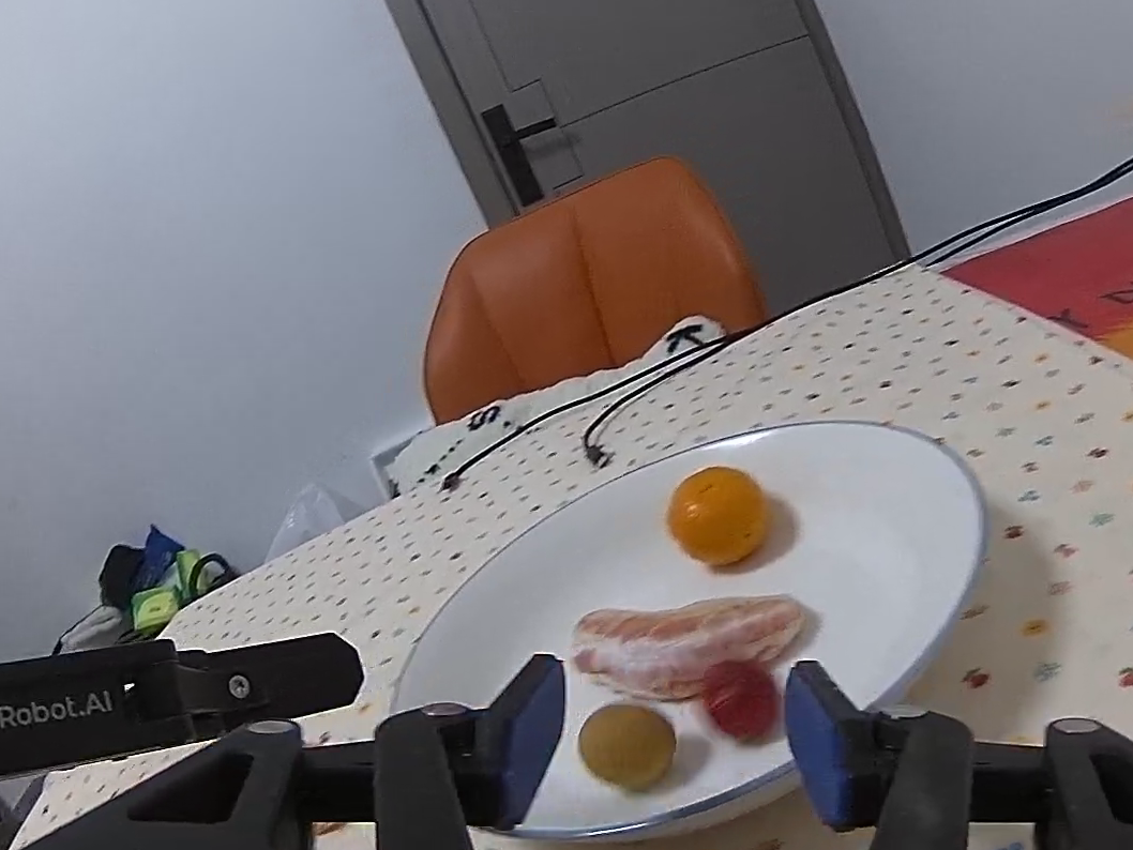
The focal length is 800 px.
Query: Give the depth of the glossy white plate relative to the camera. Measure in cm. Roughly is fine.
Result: ~27 centimetres
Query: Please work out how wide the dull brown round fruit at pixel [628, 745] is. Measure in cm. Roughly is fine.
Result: ~3 centimetres
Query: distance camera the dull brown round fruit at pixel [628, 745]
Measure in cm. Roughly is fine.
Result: ~22 centimetres
